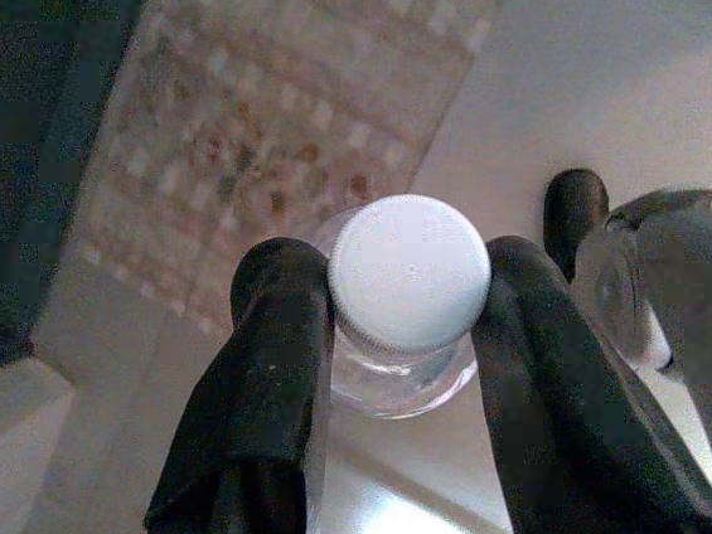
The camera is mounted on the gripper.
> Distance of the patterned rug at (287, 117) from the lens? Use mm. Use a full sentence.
Measured from the camera, the patterned rug at (287, 117) is 657 millimeters away.
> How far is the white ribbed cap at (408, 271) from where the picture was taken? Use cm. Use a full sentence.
From the lens, the white ribbed cap at (408, 271) is about 8.6 centimeters away.
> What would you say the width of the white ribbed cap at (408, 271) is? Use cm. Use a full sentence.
The real width of the white ribbed cap at (408, 271) is roughly 2.7 centimeters.
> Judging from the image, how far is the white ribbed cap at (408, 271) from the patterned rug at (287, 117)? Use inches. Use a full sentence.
As the crow flies, the white ribbed cap at (408, 271) to the patterned rug at (287, 117) is 23.7 inches.
